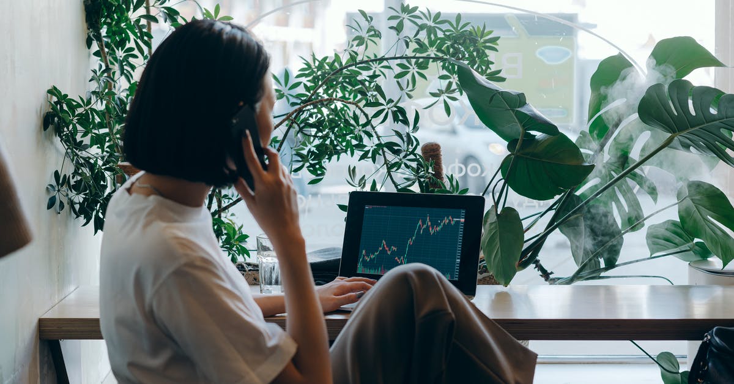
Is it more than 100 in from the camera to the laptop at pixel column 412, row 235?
no
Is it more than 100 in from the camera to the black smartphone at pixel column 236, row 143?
no
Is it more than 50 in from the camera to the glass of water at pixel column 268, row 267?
yes
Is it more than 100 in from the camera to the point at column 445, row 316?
no
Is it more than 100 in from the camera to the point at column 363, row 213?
no
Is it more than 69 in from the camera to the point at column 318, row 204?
yes
